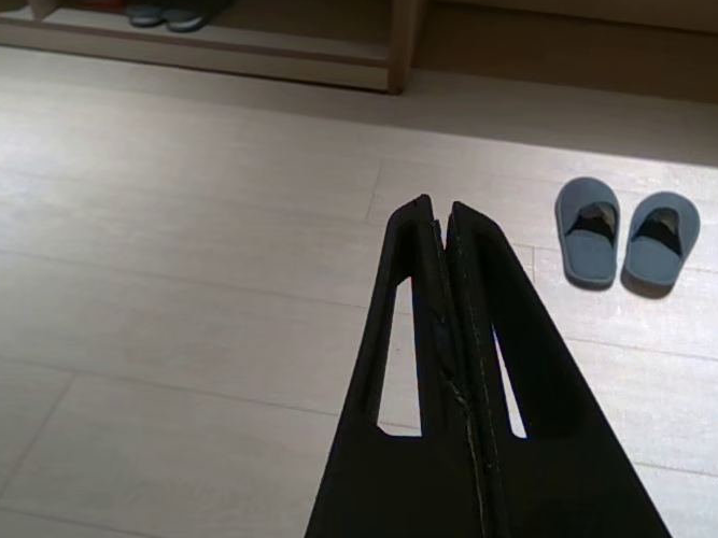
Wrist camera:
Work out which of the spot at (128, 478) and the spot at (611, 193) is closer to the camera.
the spot at (128, 478)
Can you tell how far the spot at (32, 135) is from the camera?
about 1342 mm
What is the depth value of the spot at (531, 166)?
about 1321 mm
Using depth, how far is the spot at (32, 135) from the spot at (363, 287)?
about 756 mm
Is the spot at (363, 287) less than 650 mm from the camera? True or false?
false
